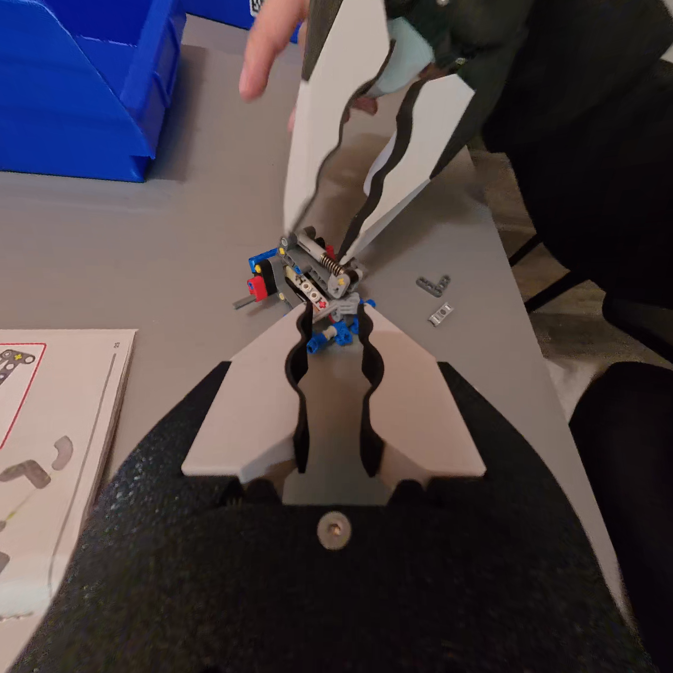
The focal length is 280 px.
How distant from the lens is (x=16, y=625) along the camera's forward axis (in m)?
0.119

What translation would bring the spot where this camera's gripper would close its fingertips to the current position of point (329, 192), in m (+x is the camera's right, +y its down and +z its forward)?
(-0.006, -0.115, 0.102)

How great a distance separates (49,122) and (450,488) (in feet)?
0.935

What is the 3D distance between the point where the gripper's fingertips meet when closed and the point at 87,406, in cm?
14.5

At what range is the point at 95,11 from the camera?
0.858 feet

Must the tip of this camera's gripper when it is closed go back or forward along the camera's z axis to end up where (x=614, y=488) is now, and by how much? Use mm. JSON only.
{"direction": "forward", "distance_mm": 44}

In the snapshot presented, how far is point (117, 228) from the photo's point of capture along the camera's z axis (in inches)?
8.02

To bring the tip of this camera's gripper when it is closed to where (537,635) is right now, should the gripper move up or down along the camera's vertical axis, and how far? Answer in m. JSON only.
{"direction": "down", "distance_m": 0.056}

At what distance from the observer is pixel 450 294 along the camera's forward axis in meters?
0.233

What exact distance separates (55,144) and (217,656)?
28.5cm

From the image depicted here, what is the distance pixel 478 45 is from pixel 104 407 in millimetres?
256

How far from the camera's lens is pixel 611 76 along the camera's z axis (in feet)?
0.548

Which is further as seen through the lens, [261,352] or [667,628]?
[667,628]

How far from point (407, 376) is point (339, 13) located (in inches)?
5.75

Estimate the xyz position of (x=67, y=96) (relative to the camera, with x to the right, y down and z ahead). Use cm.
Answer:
(-15.4, -13.7, 16.1)

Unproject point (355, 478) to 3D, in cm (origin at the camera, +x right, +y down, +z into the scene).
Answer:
(1.1, 8.3, 16.6)

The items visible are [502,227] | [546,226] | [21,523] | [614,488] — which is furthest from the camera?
[502,227]

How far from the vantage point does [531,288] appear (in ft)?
4.207

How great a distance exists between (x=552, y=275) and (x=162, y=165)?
1.614 m

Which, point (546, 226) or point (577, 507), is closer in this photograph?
point (577, 507)

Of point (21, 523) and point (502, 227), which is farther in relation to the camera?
point (502, 227)

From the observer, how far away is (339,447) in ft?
0.561

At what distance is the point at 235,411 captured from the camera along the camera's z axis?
0.078 metres

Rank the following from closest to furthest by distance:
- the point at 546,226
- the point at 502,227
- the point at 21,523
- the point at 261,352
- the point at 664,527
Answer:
the point at 261,352, the point at 21,523, the point at 664,527, the point at 546,226, the point at 502,227

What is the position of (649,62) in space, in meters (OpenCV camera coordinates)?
(0.180, -0.158, 0.162)

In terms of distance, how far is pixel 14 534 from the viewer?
0.403 ft

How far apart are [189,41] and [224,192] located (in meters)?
0.292
